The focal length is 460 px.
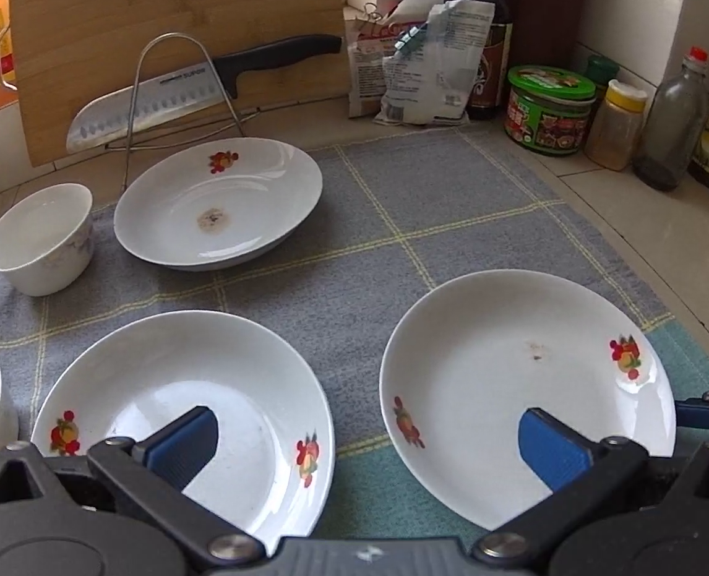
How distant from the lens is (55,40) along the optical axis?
0.346 m

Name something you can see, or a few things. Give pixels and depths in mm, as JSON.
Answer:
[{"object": "knife", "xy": [201, 88], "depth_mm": 412}, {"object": "cutting board", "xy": [177, 17], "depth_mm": 382}, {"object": "grey-green cloth", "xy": [375, 252], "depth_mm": 366}]

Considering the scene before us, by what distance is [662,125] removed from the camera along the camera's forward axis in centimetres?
40.4

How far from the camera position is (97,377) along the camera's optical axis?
0.256 metres

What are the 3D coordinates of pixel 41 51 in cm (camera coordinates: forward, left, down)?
(34.4, 32.2, -24.4)

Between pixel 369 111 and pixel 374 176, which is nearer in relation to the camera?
pixel 374 176

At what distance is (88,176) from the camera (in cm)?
47.0

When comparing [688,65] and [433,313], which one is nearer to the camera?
[433,313]

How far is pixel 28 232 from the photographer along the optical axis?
345 mm

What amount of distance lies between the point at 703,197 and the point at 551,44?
27.2 cm

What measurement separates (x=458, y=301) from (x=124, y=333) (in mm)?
217

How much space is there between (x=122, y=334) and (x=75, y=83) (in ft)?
0.959

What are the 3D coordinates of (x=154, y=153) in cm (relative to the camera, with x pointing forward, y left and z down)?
(48.8, 23.4, -15.8)

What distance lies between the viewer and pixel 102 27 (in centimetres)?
35.9

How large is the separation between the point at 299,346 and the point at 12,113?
1.539 ft

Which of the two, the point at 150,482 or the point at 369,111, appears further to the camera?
the point at 369,111

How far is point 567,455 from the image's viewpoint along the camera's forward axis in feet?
0.339

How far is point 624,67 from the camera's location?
0.457 meters
